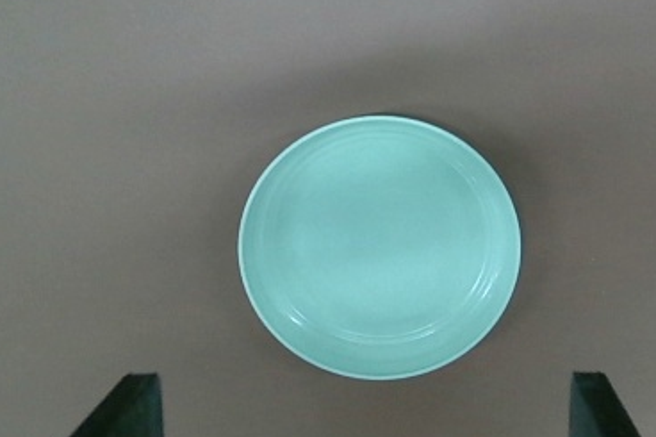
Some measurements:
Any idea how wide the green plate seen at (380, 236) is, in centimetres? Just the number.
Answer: 20
